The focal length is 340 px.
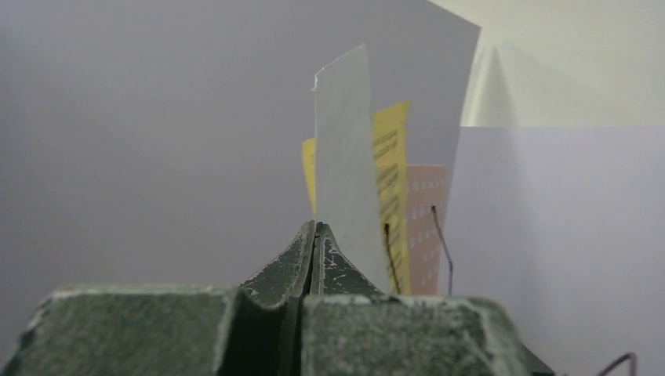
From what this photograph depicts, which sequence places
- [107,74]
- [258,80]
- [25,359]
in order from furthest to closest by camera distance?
[258,80], [107,74], [25,359]

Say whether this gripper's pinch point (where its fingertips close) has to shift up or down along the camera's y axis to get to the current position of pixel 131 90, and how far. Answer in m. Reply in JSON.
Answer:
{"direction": "up", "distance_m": 0.208}

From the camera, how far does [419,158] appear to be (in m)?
1.05

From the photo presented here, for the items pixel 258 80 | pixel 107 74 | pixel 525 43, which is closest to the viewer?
pixel 107 74

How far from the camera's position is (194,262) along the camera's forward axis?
30.85 inches

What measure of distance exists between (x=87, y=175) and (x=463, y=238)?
1.02 meters

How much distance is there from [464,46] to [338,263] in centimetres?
112.7

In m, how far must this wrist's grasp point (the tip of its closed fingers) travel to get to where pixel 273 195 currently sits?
0.71

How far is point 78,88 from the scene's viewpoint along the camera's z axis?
599mm

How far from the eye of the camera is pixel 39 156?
59.8 centimetres

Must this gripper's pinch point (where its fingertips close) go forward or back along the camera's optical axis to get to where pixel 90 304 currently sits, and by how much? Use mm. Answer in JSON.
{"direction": "back", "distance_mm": 116}

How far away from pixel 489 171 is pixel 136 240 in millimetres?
981

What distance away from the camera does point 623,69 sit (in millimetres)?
807

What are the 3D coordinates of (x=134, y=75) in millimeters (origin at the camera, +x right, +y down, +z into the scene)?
(-374, -218, 637)

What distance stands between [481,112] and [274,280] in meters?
1.19

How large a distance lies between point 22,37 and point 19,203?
0.943 feet

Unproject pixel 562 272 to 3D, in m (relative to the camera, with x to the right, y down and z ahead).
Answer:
(0.576, 0.207, 0.835)

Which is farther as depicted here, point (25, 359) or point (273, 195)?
point (273, 195)

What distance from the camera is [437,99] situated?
1.03 meters

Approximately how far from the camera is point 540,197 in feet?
2.98

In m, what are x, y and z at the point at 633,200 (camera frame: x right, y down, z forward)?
(0.668, 0.024, 0.741)

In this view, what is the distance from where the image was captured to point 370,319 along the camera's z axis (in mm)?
32

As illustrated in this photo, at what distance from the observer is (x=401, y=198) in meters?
0.44

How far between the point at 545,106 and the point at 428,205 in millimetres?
642

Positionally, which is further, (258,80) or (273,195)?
(273,195)

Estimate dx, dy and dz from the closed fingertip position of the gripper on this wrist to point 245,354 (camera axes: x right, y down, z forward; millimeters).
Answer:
(-4, 2, -109)

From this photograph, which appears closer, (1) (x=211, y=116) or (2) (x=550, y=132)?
(1) (x=211, y=116)
